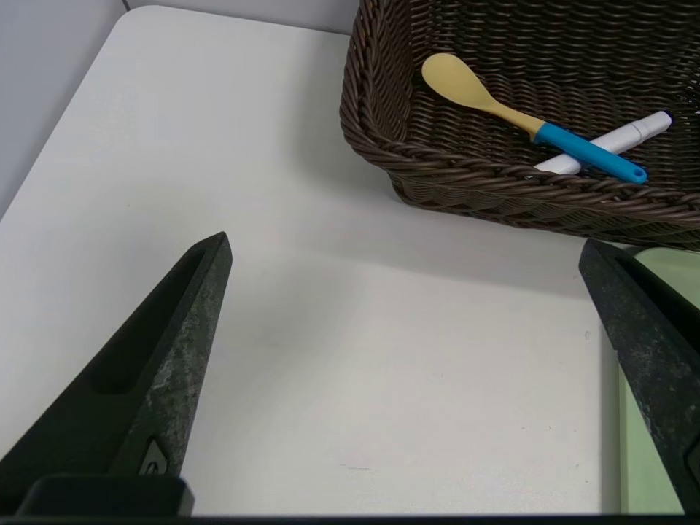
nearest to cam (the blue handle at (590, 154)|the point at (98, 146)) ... blue handle at (590, 154)
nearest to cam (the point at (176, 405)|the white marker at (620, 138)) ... point at (176, 405)
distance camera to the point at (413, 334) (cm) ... 30.0
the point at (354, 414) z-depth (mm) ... 280
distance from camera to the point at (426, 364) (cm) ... 29.2
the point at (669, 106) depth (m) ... 0.360
